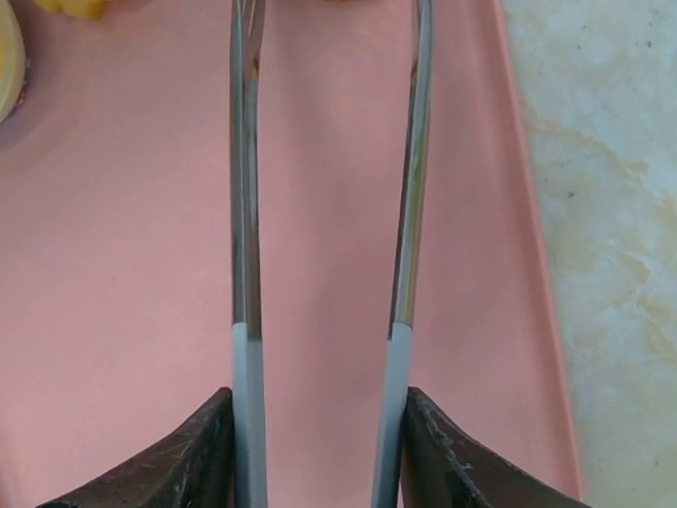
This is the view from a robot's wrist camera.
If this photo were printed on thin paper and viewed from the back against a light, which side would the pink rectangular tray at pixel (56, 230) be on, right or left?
right

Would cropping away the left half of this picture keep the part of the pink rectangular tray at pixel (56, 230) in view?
no

